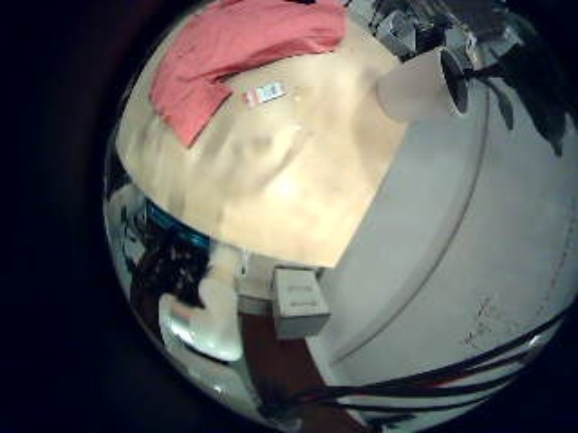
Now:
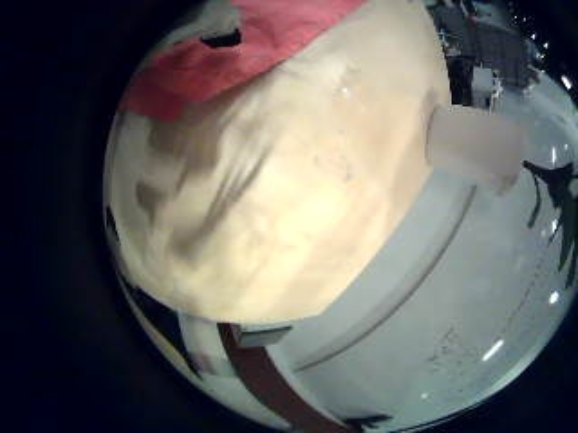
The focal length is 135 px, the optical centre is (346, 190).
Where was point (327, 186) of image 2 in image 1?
[303, 138]
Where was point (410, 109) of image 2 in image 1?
[349, 87]
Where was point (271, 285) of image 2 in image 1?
[282, 207]
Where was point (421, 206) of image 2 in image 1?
[435, 173]
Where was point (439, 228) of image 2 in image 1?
[456, 189]
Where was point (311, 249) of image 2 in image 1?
[303, 179]
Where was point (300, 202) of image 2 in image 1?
[290, 147]
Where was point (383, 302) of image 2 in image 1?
[412, 275]
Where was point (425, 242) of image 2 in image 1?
[444, 207]
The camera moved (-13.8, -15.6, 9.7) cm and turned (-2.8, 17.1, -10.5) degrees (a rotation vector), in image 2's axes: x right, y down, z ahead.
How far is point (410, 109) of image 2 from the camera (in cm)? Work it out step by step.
Match in image 1: (349, 87)
Lens distortion: too large to triangulate
Depth ≈ 19.2 cm
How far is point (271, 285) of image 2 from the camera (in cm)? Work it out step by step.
Match in image 1: (282, 207)
Lens distortion: too large to triangulate
Depth ≈ 16.2 cm
